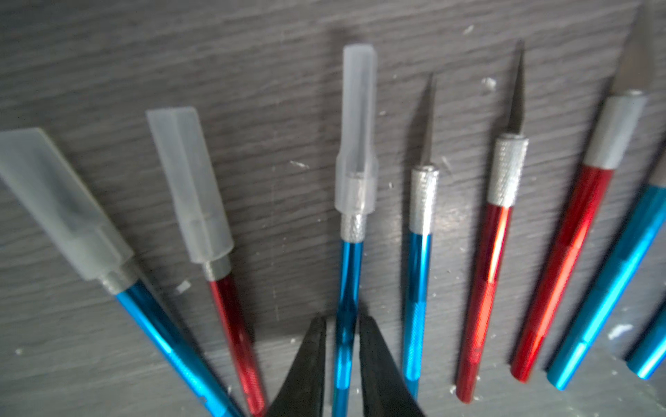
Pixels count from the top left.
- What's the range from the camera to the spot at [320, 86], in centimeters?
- 6.5 cm
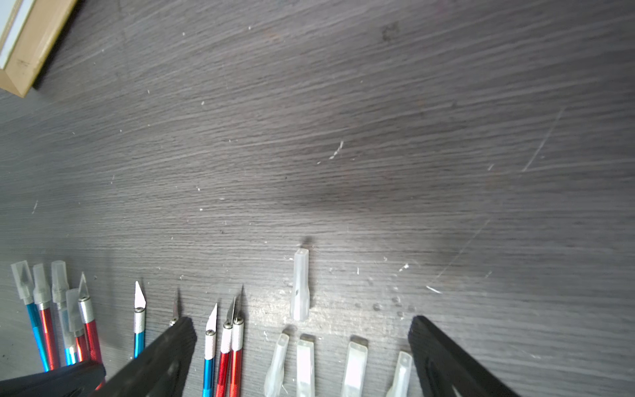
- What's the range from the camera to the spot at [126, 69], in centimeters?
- 17.9 cm
